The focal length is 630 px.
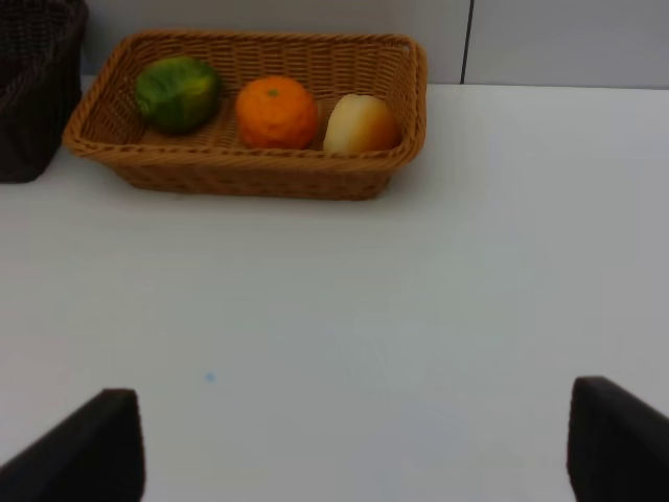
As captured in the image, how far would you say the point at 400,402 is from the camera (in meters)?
0.416

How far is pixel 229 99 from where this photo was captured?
0.640m

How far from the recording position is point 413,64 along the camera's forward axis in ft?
1.920

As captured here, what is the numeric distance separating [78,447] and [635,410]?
0.291ft

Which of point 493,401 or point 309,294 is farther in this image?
point 309,294

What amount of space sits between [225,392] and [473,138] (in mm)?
341

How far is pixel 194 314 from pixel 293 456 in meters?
0.139

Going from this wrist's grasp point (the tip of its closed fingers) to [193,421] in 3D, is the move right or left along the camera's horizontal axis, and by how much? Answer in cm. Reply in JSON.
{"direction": "left", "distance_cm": 9.5}

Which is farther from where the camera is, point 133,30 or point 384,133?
point 133,30

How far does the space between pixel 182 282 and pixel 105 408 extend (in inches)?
15.53

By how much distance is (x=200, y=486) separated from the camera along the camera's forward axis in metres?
0.384

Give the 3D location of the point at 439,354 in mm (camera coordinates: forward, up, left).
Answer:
(440, -68, -75)

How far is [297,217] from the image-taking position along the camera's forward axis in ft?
1.778

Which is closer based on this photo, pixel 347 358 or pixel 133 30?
pixel 347 358

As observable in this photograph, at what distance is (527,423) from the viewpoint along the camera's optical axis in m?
0.401

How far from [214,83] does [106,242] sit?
180 mm

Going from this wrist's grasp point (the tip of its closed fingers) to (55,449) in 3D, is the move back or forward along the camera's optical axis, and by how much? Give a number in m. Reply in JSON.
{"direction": "back", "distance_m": 0.024}

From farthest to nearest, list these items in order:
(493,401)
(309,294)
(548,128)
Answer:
(548,128) → (309,294) → (493,401)

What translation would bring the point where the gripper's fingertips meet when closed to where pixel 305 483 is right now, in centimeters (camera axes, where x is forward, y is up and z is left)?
(26.2, -10.6, 2.1)

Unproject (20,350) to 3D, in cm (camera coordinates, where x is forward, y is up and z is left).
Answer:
(46.1, -6.9, 22.6)

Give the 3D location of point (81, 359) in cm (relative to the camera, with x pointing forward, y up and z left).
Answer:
(45.2, -7.4, 17.9)

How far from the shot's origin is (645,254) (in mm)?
492

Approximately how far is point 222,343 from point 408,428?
0.146m

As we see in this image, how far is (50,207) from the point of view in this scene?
1.857ft

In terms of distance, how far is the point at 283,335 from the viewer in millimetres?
458

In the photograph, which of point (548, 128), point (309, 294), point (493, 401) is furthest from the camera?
point (548, 128)

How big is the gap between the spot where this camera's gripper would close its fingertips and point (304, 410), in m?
0.305
